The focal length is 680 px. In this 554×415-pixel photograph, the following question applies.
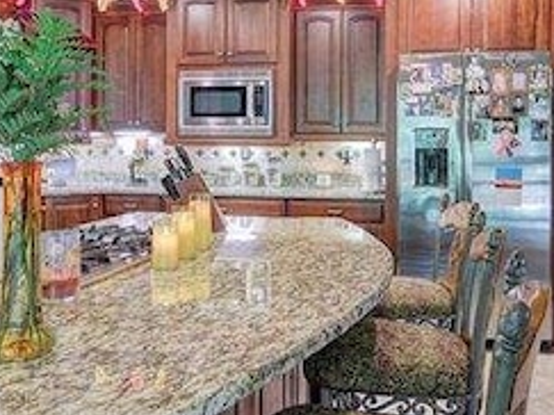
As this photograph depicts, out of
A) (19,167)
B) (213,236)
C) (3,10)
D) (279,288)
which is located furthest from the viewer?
(3,10)

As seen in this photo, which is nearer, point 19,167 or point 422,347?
point 19,167

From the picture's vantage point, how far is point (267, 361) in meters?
1.14

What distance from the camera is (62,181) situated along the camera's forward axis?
5.53 metres

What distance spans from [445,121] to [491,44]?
57 cm

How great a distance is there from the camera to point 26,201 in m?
1.17

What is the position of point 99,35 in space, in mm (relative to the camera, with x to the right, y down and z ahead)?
(-1429, -1408, 5482)

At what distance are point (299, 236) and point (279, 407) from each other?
76 centimetres

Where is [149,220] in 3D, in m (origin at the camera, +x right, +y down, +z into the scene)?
(-0.56, 0.04, 3.08)

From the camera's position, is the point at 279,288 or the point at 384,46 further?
the point at 384,46

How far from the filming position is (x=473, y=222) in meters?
2.16

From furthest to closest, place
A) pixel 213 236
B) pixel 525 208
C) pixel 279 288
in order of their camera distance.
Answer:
pixel 525 208
pixel 213 236
pixel 279 288

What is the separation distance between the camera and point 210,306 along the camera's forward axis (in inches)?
60.1

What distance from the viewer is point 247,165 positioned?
552cm

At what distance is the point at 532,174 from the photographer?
4.03m

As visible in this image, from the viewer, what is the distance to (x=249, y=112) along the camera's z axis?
4.95 m

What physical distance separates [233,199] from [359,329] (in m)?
2.89

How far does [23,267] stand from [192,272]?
789mm

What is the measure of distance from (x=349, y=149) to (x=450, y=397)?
11.9 feet

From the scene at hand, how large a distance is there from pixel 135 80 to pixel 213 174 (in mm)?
973

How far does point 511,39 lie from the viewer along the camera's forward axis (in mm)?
4077

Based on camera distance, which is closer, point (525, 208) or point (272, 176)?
point (525, 208)

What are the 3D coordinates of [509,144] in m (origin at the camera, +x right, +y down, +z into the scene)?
(1.41, -0.39, 4.03)
